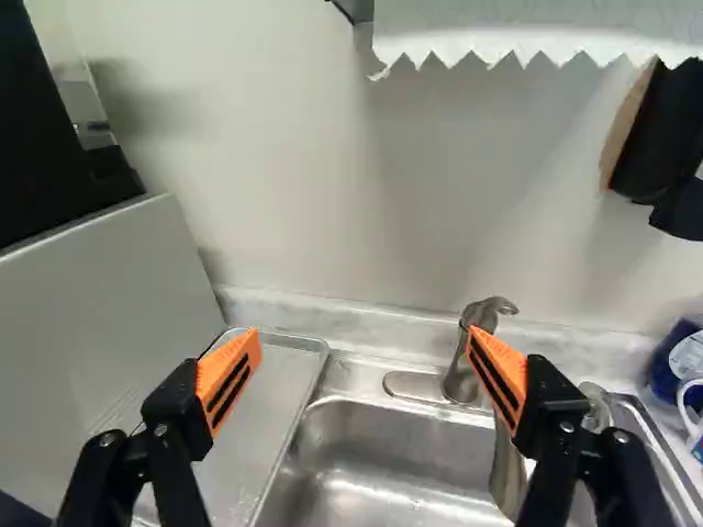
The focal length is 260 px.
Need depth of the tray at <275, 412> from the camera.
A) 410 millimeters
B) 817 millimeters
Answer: A
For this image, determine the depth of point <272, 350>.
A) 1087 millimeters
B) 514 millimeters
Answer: B
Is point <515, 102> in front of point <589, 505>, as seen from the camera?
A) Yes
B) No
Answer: A
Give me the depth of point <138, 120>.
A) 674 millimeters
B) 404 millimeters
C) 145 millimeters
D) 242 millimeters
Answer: B
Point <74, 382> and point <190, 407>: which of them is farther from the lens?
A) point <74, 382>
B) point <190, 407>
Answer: A
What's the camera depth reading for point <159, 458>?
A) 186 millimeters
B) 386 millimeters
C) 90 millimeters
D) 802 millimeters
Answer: C
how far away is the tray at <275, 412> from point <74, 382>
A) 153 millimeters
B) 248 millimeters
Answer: B
